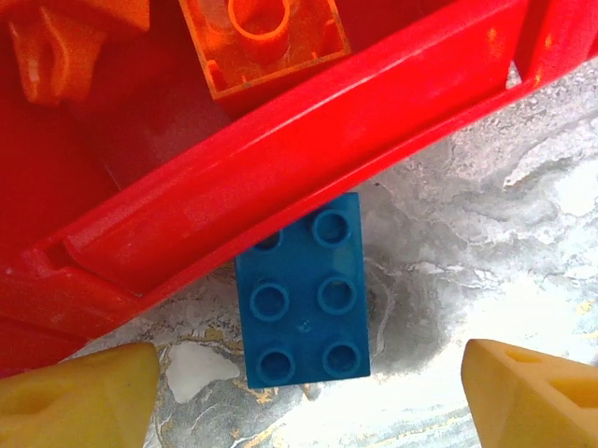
I need to point straight at the red containers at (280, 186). How much left/right, how much up/down? Report lengths in m. Roughly is fine. Format: JSON Use signs: + is right and up.
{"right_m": -0.01, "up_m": 0.05}

To aim at the blue lego, must I shift up or down in what my camera sees? Format: JSON
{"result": "up"}

